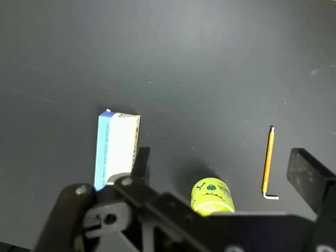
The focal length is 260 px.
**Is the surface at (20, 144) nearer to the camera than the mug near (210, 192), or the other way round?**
the mug near (210, 192)

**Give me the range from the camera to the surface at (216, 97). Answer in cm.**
49.9 centimeters

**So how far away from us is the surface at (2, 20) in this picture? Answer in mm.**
498 millimeters

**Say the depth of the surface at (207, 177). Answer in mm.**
546 millimeters

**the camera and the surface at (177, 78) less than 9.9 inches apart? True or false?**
false

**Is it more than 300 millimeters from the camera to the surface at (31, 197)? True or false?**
true

